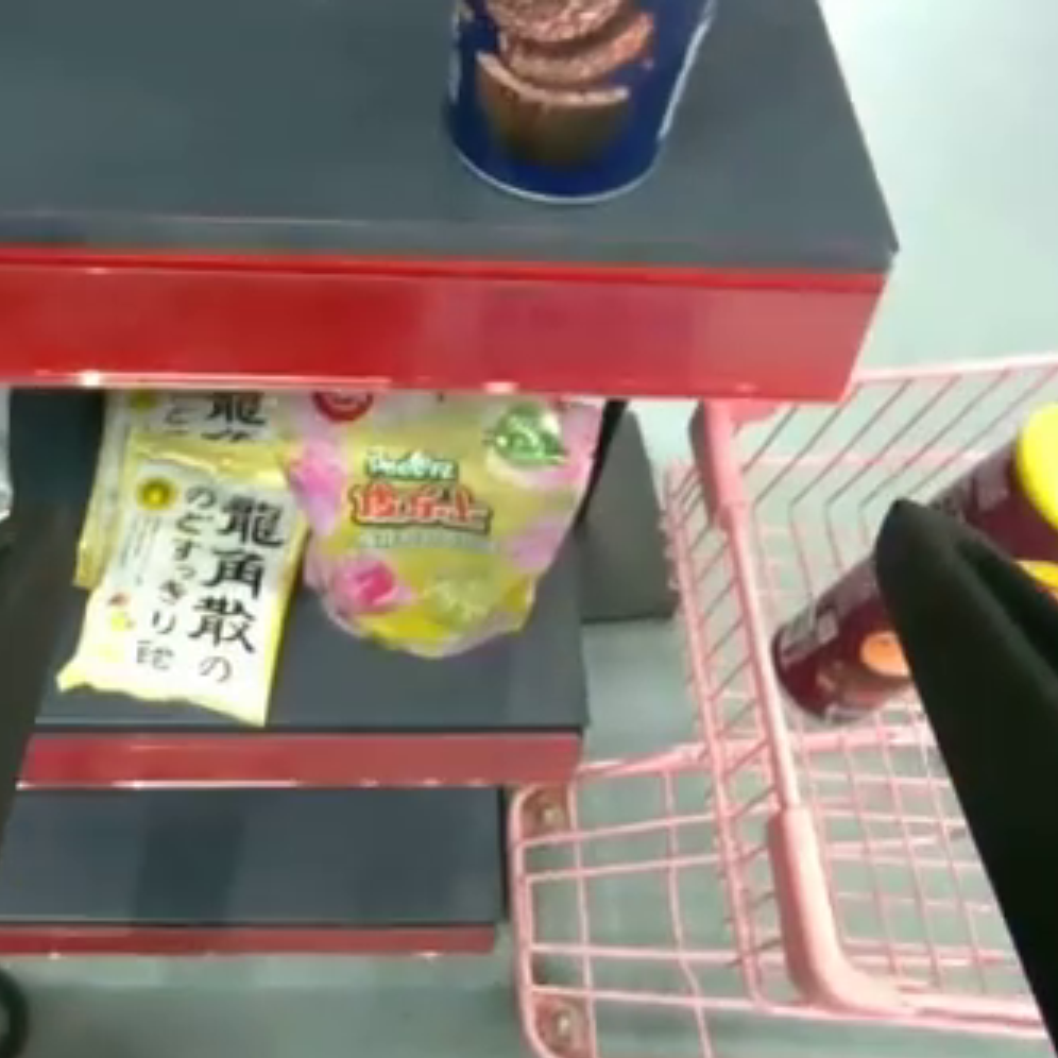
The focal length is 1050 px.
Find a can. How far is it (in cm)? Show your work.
Pixel: (565, 65)
Edges: (447, 101), (677, 101)
Size in the image = 677 - 447 = 230 px
True size ~ 6.2 cm
Depth = focal length * true size / size in the image = 1050 * 6.2 / 230 = 28.3 cm
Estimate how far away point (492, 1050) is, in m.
1.06
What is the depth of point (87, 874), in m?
1.00
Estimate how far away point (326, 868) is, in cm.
101.7
